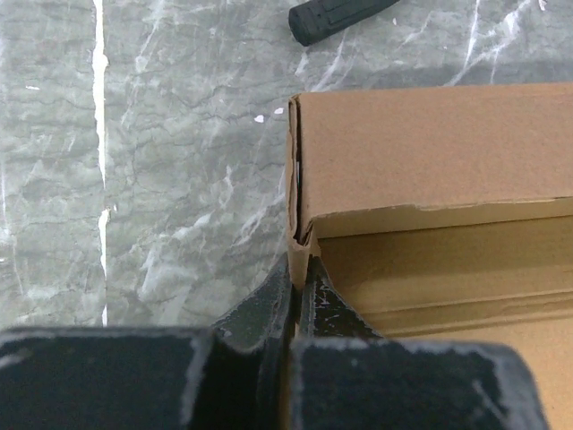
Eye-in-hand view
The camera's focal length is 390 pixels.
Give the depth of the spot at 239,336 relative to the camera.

0.074 m

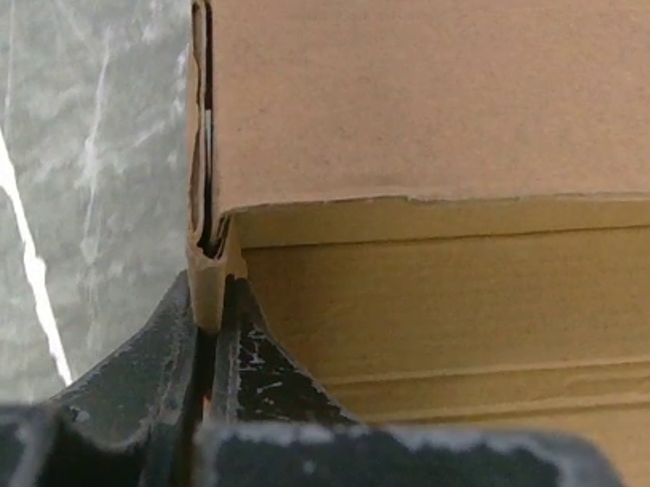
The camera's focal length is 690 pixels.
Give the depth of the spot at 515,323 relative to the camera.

0.196 m

